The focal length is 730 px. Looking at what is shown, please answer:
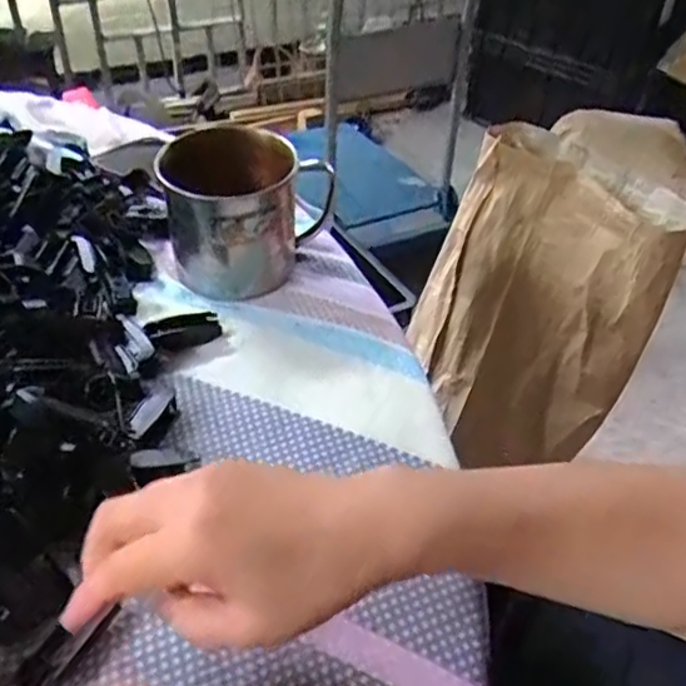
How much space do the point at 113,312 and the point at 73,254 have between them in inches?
3.20

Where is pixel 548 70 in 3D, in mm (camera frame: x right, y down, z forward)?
(714, -944, 2516)

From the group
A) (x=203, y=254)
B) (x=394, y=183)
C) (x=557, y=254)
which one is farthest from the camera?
(x=394, y=183)

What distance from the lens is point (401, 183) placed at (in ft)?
6.274

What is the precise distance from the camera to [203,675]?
30.9cm

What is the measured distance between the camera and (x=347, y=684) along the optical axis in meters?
0.309

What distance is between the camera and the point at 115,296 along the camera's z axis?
0.495 m

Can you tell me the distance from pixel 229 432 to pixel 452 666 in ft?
0.577

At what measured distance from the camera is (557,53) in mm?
2489

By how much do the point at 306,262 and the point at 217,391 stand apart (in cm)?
15.3

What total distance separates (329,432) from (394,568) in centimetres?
13.9

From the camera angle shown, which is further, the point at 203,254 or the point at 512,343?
the point at 512,343

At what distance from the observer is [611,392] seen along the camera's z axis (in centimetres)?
111.0

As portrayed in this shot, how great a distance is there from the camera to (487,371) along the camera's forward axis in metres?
1.147

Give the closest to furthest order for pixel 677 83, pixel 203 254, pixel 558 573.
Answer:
pixel 558 573
pixel 203 254
pixel 677 83

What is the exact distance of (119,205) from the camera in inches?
23.61

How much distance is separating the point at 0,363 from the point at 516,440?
0.963 metres

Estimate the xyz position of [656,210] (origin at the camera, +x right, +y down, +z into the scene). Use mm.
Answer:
(421, -177, 974)

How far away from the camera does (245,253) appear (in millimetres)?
499

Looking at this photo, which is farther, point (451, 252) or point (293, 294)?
point (451, 252)

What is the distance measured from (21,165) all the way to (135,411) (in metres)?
0.285

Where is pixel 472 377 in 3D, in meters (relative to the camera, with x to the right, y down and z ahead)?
(0.205, 0.054, 1.147)

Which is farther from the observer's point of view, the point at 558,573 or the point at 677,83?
the point at 677,83
